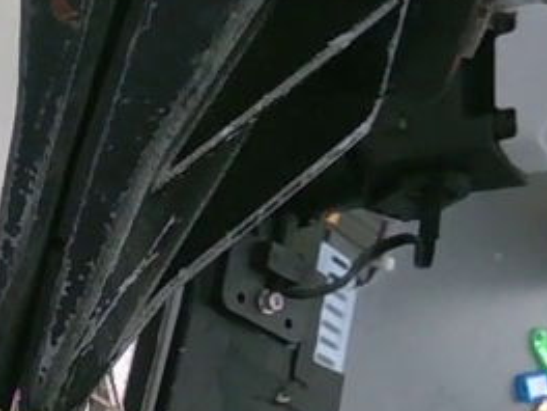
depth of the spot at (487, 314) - 698 mm.
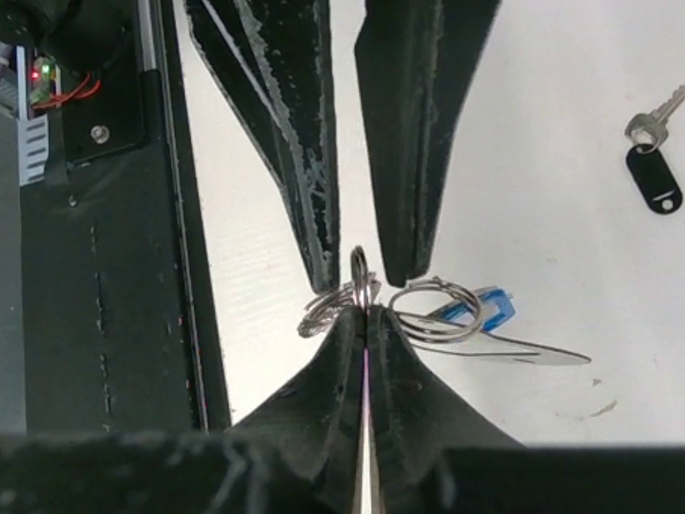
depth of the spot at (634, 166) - 402 mm.
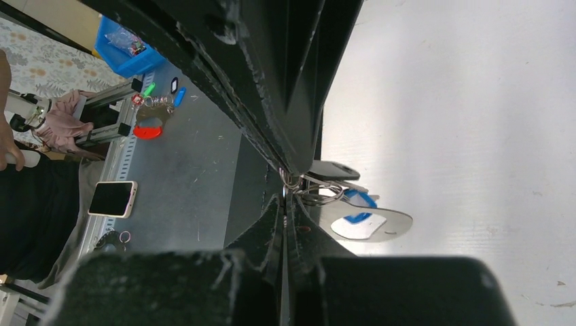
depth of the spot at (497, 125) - 306 mm.
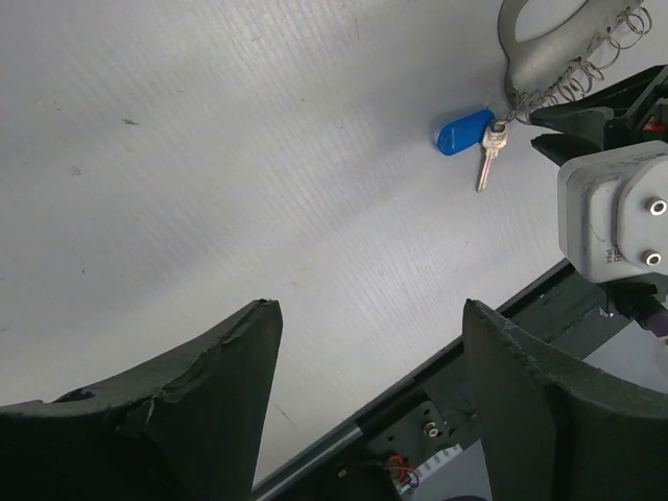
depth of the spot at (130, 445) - 63 mm.
